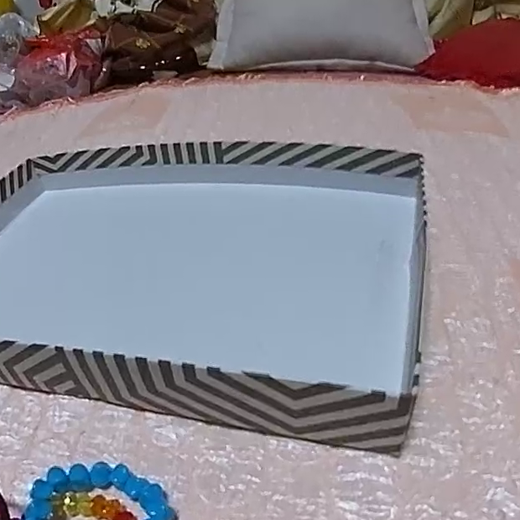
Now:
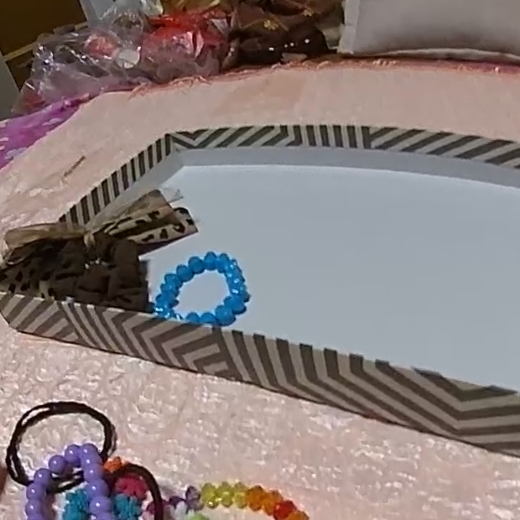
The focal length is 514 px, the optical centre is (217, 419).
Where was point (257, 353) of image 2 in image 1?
[98, 370]
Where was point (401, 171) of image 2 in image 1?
[257, 184]
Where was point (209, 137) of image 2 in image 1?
[68, 160]
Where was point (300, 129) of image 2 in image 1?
[155, 148]
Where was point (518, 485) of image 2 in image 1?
[363, 476]
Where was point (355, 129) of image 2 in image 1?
[208, 145]
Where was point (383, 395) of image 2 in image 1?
[220, 400]
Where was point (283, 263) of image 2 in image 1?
[132, 281]
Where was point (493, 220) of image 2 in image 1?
[341, 224]
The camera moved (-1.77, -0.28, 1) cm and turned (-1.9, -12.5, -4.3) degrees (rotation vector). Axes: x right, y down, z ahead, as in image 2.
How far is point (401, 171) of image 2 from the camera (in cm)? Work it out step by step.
In image 1: (257, 184)
Lens distortion: too large to triangulate
Depth by eye: about 32.5 cm
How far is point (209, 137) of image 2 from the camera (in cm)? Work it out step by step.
In image 1: (68, 160)
Lens distortion: too large to triangulate
Depth by eye: about 38.7 cm
